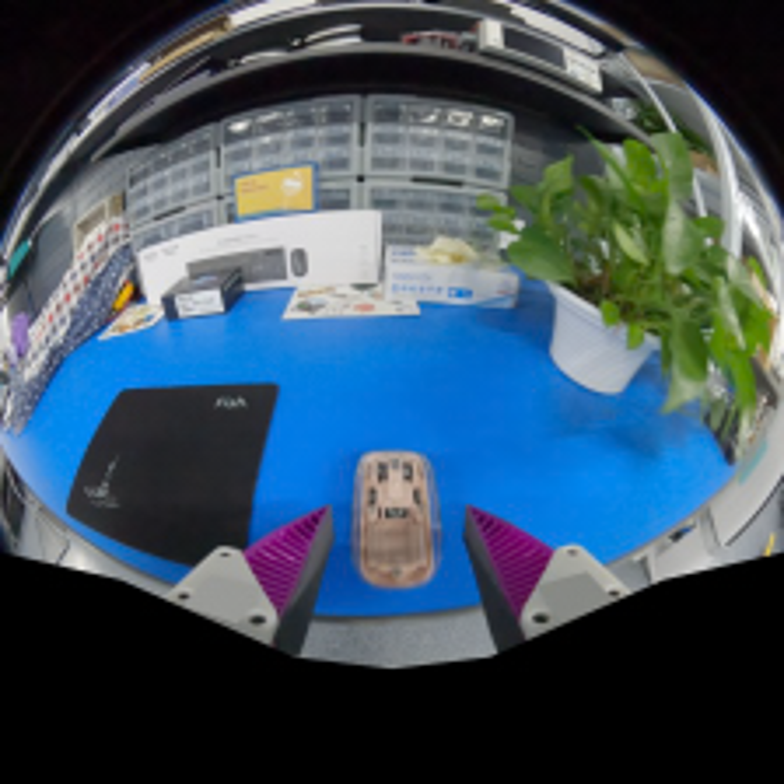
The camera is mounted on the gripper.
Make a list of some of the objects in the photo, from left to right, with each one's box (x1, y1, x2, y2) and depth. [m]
1. black mouse pad: [66, 385, 276, 564], 0.217 m
2. clear plastic drawer cabinet: [130, 200, 217, 252], 0.468 m
3. white keyboard box: [136, 210, 382, 304], 0.490 m
4. small black box: [161, 270, 242, 322], 0.428 m
5. clear plastic drawer cabinet: [220, 182, 360, 224], 0.480 m
6. yellow box: [234, 164, 318, 220], 0.413 m
7. printed paper card: [284, 284, 420, 318], 0.489 m
8. clear plastic drawer cabinet: [364, 178, 497, 248], 0.523 m
9. white tissue box: [385, 245, 518, 308], 0.462 m

